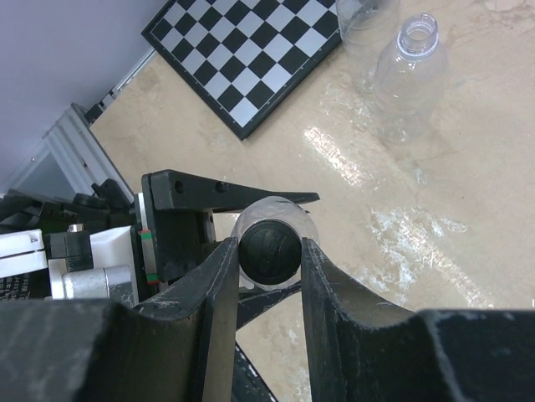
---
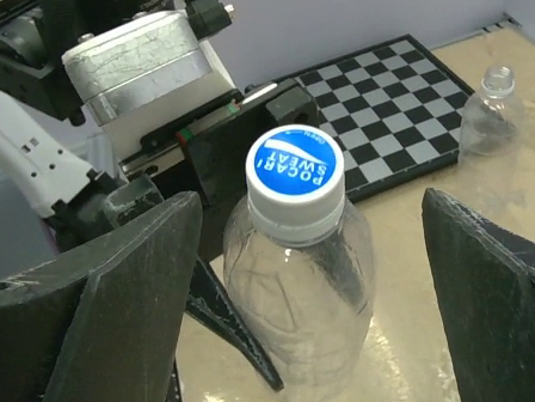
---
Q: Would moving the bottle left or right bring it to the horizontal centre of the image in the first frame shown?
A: left
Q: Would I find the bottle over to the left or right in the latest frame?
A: right
